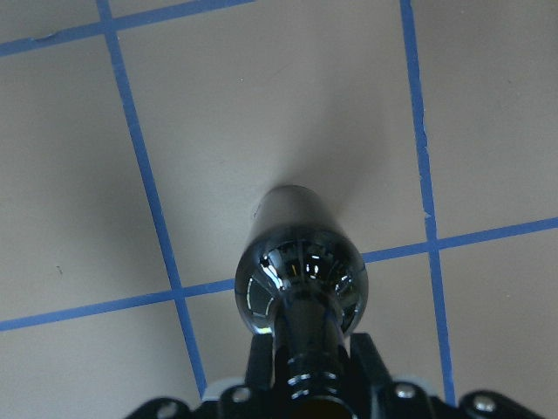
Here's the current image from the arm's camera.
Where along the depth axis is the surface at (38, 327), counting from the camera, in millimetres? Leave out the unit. 386
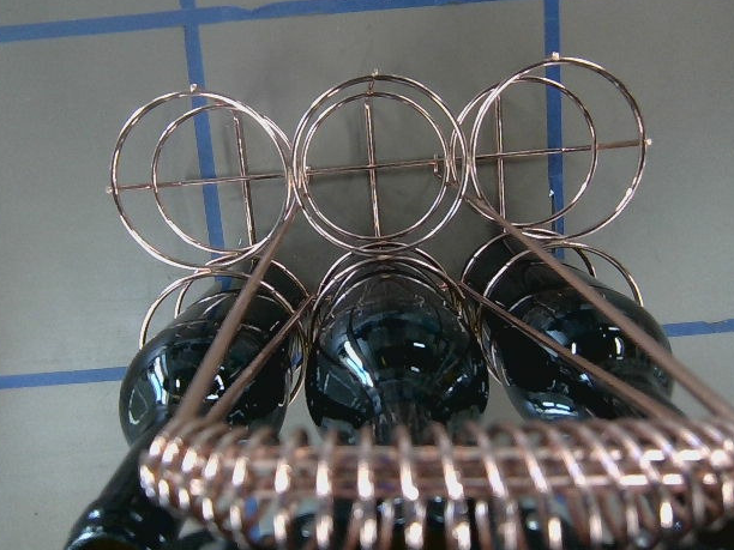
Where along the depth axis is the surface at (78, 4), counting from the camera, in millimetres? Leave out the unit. 362
